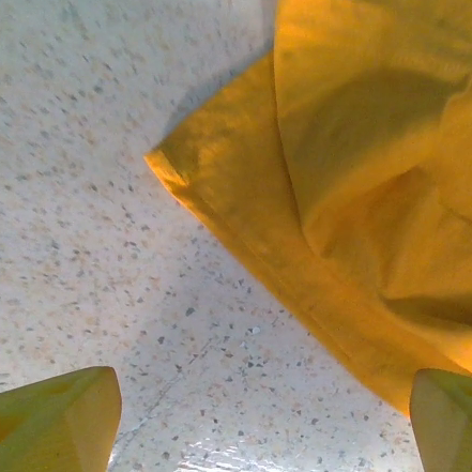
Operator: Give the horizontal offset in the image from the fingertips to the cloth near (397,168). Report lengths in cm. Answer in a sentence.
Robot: Relative to the jaws, the side-to-side position of the cloth near (397,168) is 6.2 centimetres right.
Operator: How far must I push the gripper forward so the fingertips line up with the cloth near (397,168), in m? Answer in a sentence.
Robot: To be level with the cloth near (397,168), the gripper must still advance 0.121 metres.
